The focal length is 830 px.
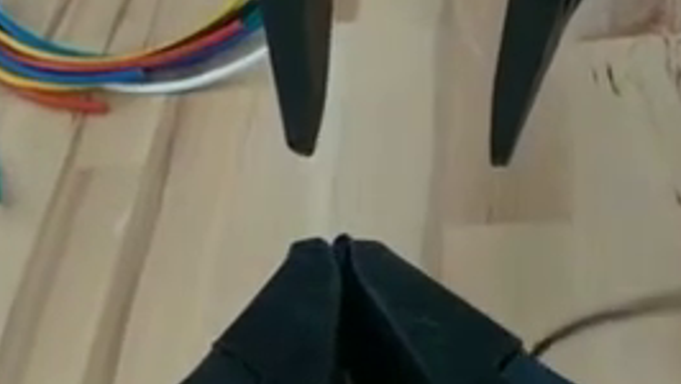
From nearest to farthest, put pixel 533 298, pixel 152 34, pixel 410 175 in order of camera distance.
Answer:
pixel 533 298 → pixel 410 175 → pixel 152 34

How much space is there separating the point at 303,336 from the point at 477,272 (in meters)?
0.220

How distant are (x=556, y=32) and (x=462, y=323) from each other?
0.127m

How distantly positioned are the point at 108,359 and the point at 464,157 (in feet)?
0.506

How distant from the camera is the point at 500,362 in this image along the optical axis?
73 millimetres

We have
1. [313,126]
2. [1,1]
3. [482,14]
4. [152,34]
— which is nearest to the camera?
[313,126]

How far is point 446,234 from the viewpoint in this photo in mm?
303

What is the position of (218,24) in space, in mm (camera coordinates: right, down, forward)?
(-57, -78, 378)

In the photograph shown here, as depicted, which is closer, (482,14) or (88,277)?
(88,277)

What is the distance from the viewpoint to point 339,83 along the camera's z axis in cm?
35.7

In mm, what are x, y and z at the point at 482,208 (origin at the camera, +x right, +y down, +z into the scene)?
(50, 6, 305)

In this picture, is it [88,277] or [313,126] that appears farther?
[88,277]

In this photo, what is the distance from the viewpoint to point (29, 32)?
0.438 meters

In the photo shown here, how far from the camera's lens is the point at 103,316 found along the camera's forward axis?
12.60 inches

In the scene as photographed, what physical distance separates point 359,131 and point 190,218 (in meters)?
0.078

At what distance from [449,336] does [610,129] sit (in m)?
0.250

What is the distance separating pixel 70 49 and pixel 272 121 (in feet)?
0.432

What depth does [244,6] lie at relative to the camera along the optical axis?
37.8 centimetres

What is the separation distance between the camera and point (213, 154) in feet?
1.157

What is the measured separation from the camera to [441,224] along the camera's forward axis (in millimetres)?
306

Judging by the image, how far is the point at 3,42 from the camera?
421mm

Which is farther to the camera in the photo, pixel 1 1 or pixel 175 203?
pixel 1 1

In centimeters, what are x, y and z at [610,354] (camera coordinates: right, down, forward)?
(8.1, 4.9, 26.6)
